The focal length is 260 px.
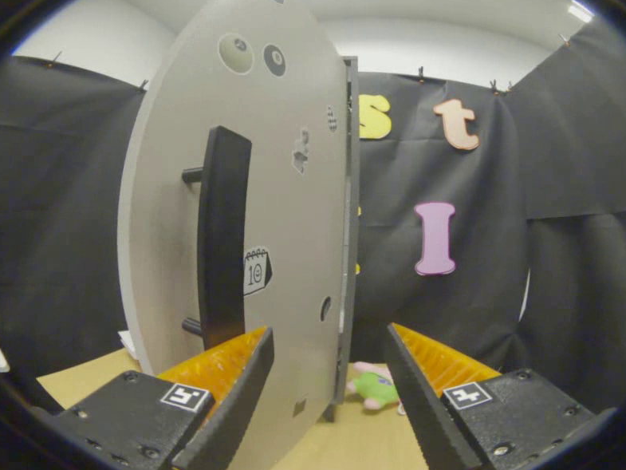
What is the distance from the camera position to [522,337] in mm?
772

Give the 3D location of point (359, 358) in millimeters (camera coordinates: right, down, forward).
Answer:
(200, 630, 1028)

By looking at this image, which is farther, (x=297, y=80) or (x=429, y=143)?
(x=429, y=143)

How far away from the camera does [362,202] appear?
1020mm

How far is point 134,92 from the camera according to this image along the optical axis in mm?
954

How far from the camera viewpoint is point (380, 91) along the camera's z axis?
99.5 centimetres

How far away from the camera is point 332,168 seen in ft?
1.274

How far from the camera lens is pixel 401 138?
98.1cm

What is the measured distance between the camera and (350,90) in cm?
44.0

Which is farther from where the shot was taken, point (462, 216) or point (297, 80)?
point (462, 216)

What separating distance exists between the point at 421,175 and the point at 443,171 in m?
0.100

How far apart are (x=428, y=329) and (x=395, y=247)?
17.44 inches

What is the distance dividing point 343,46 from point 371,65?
1.212ft

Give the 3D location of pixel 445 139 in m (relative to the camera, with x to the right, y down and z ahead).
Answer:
(0.555, -0.467, 0.936)

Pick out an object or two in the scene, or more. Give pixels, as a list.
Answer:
- black cloth wall (562,242)
- wooden floor (347,449)
- shoe cabinet door (284,203)
- black bar handle (223,238)

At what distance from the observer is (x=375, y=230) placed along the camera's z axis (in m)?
1.009

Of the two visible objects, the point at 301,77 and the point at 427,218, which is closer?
the point at 301,77

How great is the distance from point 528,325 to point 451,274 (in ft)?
1.543
